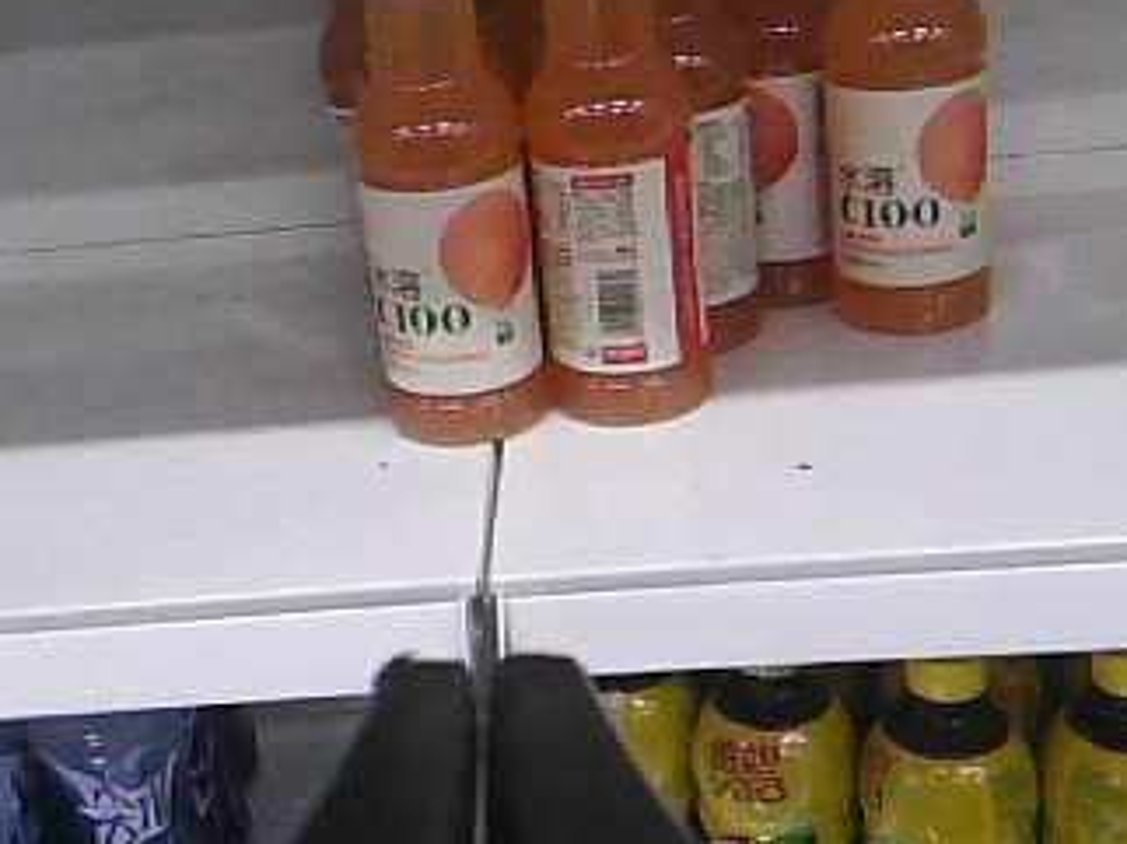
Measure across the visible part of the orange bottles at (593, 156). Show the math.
True size ≈ 5.7 cm
Opposite edges: (531, 162), (688, 148)
Apparent size = √((688 - 531)² + (162 - 148)²) = 158 px
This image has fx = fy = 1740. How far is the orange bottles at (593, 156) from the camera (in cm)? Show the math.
Distance = focal length · true size / apparent size = 1740 · 5.7 / 158 = 62.8 cm
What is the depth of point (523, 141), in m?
0.65
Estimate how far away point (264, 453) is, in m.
0.69
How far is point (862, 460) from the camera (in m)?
0.62
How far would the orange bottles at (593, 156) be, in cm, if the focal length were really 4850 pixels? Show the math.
Distance = focal length · true size / apparent size = 4850 · 5.7 / 158 = 175.0 cm
